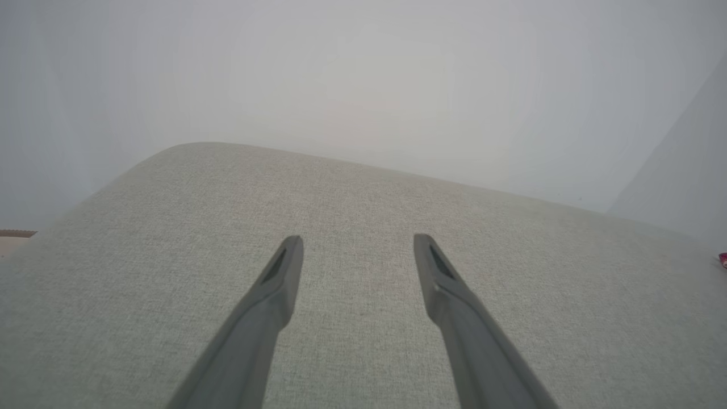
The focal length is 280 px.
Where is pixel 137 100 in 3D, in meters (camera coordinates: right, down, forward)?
(-0.480, -0.209, 0.591)

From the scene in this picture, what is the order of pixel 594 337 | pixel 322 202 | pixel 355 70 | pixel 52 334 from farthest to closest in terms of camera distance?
pixel 355 70 → pixel 322 202 → pixel 594 337 → pixel 52 334

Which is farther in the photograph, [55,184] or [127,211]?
[55,184]

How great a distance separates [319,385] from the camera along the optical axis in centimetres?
18.1

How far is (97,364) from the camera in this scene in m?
0.168

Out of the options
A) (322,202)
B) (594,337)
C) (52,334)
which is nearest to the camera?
(52,334)

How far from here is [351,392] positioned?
0.592ft

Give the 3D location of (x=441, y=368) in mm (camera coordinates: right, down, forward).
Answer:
(58, 123, 198)

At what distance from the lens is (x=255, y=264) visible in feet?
0.827

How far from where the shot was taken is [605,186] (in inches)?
28.24

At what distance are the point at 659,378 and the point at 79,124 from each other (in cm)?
101.9

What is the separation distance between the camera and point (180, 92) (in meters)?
0.582

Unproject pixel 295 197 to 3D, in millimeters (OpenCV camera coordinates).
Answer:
(-81, 1, 348)

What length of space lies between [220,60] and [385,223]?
0.487 metres

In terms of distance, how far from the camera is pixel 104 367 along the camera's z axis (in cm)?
16.7

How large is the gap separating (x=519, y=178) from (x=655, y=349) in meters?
0.521

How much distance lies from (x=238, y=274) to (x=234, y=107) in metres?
0.471

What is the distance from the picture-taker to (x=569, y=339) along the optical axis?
0.228m

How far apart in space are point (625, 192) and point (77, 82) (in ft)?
4.456

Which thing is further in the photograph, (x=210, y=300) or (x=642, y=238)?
(x=642, y=238)

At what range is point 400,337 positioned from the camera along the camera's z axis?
0.214m

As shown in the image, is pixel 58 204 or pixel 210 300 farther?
pixel 58 204

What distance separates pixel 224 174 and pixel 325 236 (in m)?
0.182
